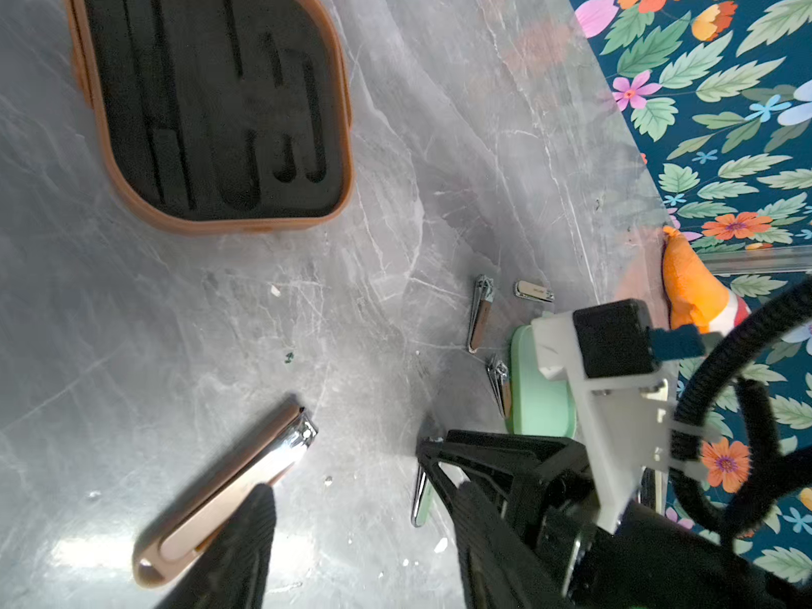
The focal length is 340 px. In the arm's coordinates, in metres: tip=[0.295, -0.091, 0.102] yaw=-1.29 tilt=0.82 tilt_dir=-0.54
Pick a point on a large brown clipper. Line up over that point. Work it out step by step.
Large brown clipper: pixel (226, 489)
Spot straight below the gripper: (256, 425)
Offset right in the image ≈ -0.017 m
Offset up in the image ≈ -0.021 m
Image right, in the arm's axes = (cos(yaw), sin(yaw)) = (cos(-1.29), sin(-1.29)) = (0.277, -0.961)
Image up, in the arm's axes = (-sin(yaw), cos(yaw)) = (0.961, 0.277)
Move = offset right × image right + offset up × image up = -0.017 × (0.277, -0.961) + (-0.021) × (0.961, 0.277) = (-0.025, 0.011) m
Target = tip + move = (0.295, -0.091) + (-0.025, 0.011) = (0.270, -0.080) m
Distance to move = √((-0.025)² + 0.011²) = 0.027 m
Lined up before moving (within 0.02 m)? 0.027 ≥ 0.02, so no
